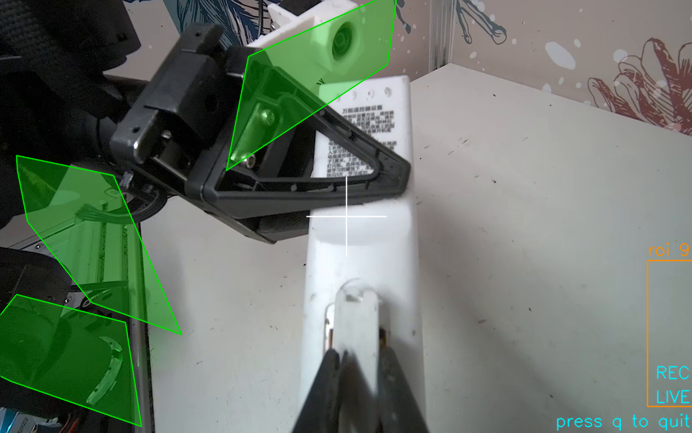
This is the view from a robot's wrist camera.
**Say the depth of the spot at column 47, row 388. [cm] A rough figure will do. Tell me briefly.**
Somewhere near 24 cm.

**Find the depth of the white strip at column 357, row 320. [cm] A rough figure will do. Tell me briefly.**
Close to 10 cm.

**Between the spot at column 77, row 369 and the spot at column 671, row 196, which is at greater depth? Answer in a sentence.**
That would be the spot at column 671, row 196.

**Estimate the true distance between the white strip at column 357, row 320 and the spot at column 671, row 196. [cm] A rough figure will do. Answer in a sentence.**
I get 44 cm.

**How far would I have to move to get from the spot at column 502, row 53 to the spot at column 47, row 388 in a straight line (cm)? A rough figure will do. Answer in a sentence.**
I'd say 80 cm.

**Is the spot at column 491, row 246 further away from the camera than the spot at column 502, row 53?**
no

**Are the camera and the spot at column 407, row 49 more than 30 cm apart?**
yes

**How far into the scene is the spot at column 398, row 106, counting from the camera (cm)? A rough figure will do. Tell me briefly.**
Somewhere near 13 cm.

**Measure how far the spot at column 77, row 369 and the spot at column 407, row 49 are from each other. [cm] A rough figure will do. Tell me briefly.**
~74 cm

